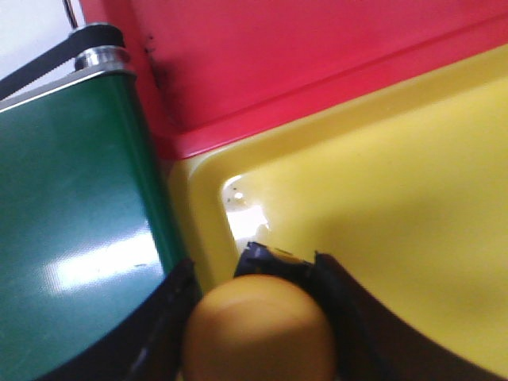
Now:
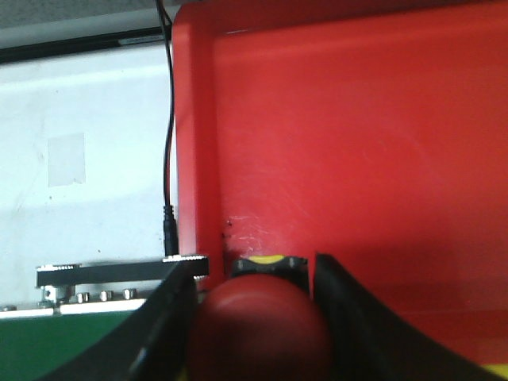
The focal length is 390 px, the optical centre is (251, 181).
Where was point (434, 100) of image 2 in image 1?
out of view
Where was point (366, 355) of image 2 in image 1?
on the gripper
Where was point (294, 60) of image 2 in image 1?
out of view
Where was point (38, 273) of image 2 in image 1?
out of view
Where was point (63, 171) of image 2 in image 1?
out of view
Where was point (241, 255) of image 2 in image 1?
[173, 67]
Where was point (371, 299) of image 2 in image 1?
on the gripper
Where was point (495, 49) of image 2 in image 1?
out of view
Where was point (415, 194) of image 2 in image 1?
out of view
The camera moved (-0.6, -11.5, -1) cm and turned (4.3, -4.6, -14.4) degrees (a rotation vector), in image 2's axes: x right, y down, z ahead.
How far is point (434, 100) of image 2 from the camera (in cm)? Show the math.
In image 1: out of view, so can't triangulate
Depth by eye ≈ 27.9 cm
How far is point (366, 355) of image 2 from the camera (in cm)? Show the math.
In image 1: it moves with the camera, so can't triangulate
Depth by eye ≈ 6.9 cm
